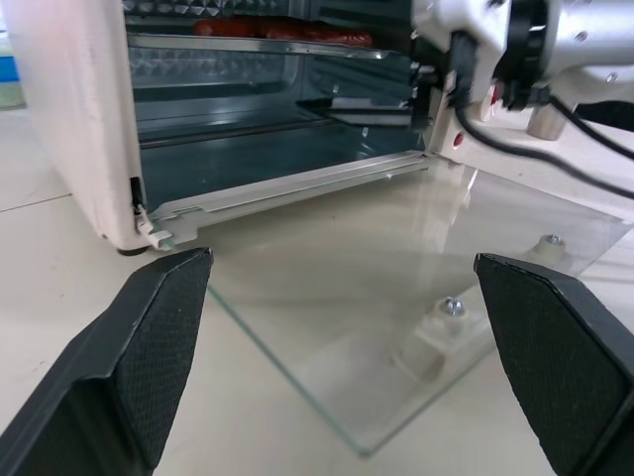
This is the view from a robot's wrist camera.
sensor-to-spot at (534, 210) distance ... 14.1 in.
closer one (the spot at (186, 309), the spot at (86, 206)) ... The spot at (186, 309).
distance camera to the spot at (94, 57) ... 6.4 in.
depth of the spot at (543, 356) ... 2.9 in.
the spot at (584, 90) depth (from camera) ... 8.9 in.
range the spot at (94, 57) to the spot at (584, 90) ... 10.2 in.
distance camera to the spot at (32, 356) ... 7.1 in.
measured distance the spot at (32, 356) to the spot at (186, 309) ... 5.9 in.
